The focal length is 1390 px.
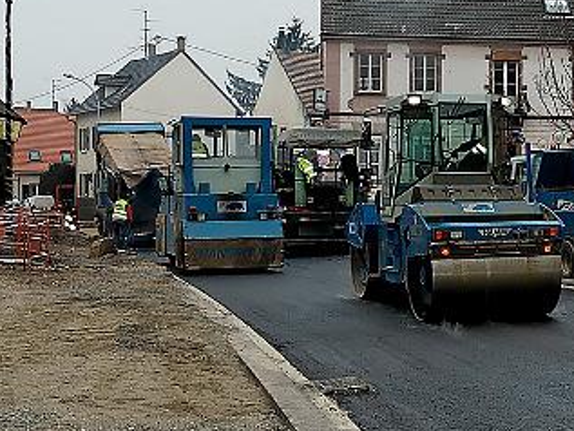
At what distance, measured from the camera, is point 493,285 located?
15559 mm

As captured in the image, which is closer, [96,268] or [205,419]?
[205,419]

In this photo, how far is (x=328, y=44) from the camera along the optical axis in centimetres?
5255

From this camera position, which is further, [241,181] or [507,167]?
[241,181]

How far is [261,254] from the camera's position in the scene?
89.1 ft

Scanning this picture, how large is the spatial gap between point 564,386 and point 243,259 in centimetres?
1680

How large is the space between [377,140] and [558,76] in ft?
113

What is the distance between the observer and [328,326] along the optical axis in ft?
51.6

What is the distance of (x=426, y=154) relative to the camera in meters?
18.0

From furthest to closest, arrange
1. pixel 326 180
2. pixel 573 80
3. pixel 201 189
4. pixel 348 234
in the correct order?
1. pixel 573 80
2. pixel 326 180
3. pixel 201 189
4. pixel 348 234

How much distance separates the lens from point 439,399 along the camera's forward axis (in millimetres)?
10127

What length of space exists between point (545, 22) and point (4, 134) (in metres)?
22.4

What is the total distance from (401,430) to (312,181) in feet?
88.6

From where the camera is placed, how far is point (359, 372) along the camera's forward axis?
11733 mm

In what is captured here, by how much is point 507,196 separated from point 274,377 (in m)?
6.63

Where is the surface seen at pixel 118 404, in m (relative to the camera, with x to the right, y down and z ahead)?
(-1.15, 1.30, 9.70)

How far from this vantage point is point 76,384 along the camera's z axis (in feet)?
35.0

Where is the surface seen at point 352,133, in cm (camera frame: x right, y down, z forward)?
(172, -216, 3656)

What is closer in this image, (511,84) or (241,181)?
(241,181)

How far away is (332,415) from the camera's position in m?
9.32

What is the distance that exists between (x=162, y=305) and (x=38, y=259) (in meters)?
10.5

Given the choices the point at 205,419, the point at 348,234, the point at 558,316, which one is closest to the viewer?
the point at 205,419

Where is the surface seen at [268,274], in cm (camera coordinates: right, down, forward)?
(-34, 112, 2663)
